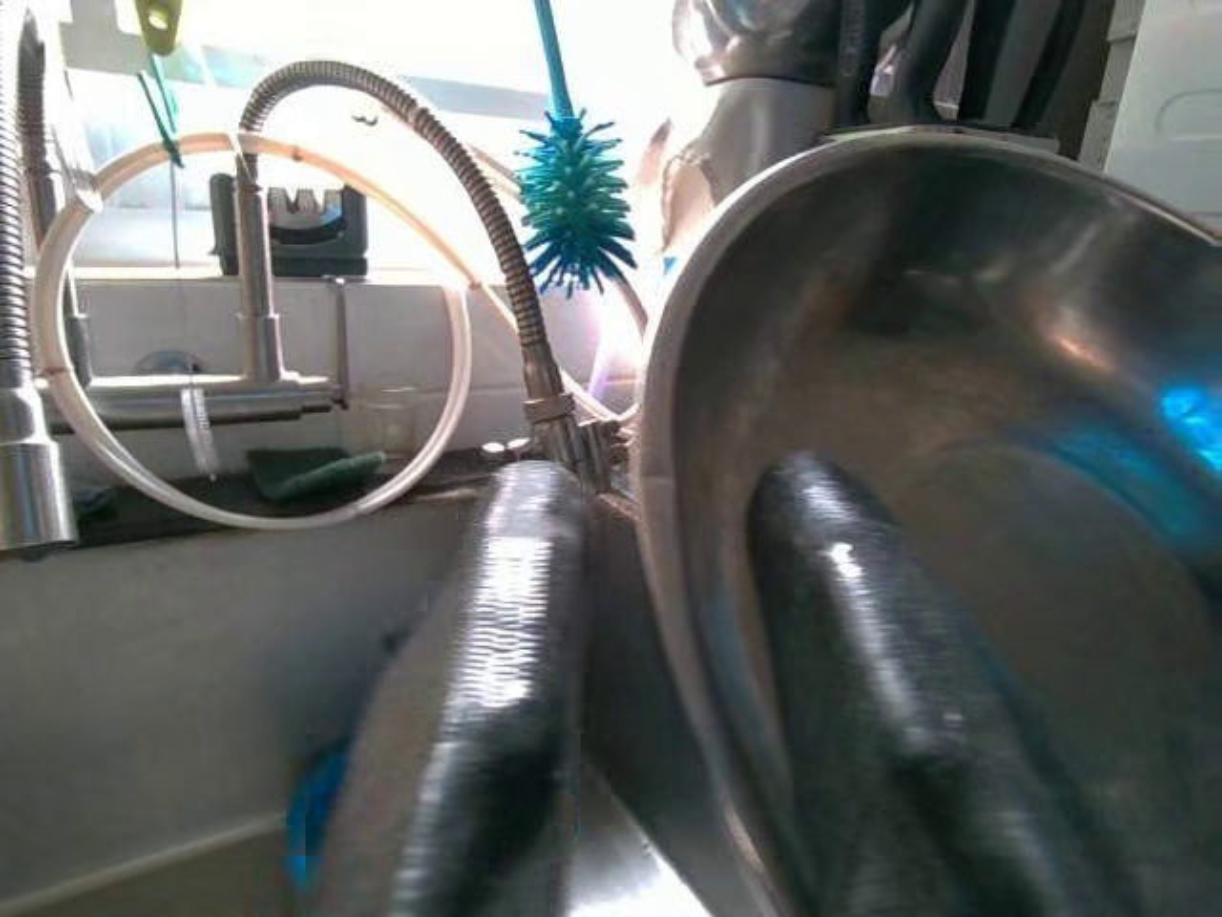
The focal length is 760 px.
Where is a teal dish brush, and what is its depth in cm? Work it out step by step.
Position in the image: (569, 182)
Edge pixels: (524, 152), (611, 138)
Apparent size = √((611 - 524)² + (152 - 138)²) = 88 px
Physical size ≈ 4.4 cm
Distance = focal length · physical size / apparent size = 760 · 4.4 / 88 = 38.0 cm
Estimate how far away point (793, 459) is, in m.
0.09
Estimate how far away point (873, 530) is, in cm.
7.6
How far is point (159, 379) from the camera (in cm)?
41.0
